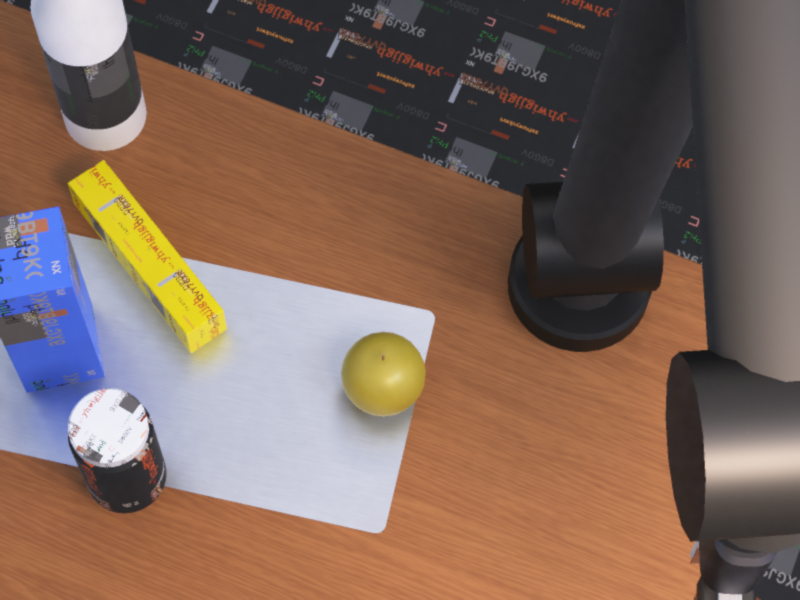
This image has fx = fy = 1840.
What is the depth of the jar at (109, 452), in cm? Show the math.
Physical size ≈ 6.5 cm
Endpoints: (77, 464), (156, 437)
Size in the image = √((156 - 77)² + (464 - 437)²) = 83 px
Depth = focal length · physical size / size in the image = 1840 · 6.5 / 83 = 144.1 cm
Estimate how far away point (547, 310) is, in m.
1.597
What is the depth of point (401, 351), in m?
1.548
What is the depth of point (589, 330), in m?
1.590
